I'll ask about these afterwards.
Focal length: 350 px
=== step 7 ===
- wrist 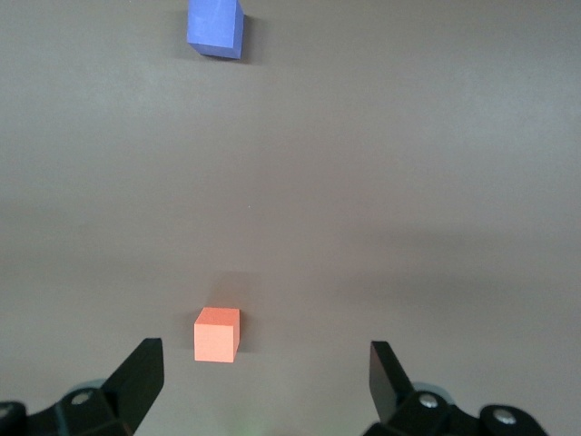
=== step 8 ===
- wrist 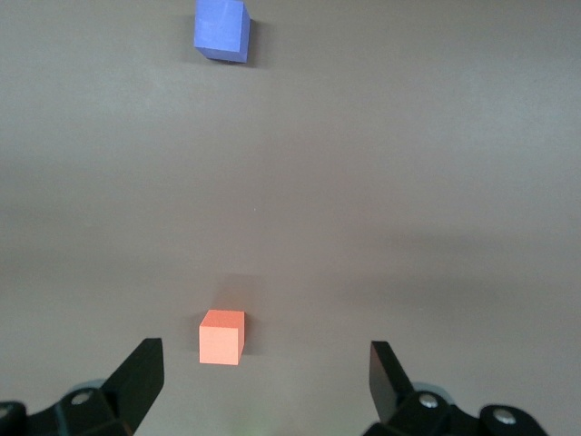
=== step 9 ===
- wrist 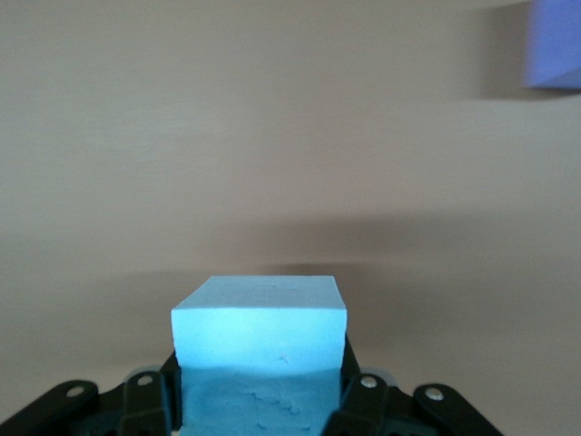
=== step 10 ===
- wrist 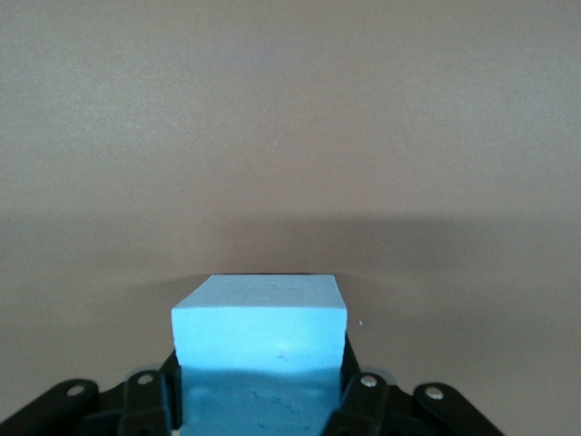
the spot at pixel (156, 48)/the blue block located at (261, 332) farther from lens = The spot at pixel (156, 48)
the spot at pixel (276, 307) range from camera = 4.8 inches
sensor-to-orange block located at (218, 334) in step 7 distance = 20.9 inches
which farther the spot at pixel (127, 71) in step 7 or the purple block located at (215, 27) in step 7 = The spot at pixel (127, 71) in step 7
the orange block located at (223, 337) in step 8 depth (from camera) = 21.0 inches
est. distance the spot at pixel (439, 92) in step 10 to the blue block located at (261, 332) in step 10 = 5.8 inches
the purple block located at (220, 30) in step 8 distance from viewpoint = 17.4 inches
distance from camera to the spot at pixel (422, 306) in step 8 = 22.8 inches
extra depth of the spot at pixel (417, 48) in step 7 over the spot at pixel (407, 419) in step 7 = 15.8 inches
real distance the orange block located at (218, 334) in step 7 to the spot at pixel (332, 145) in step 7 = 13.1 inches
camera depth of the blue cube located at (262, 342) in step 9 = 4.8 inches
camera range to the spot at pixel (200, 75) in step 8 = 20.1 inches
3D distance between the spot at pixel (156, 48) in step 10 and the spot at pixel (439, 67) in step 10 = 5.6 inches
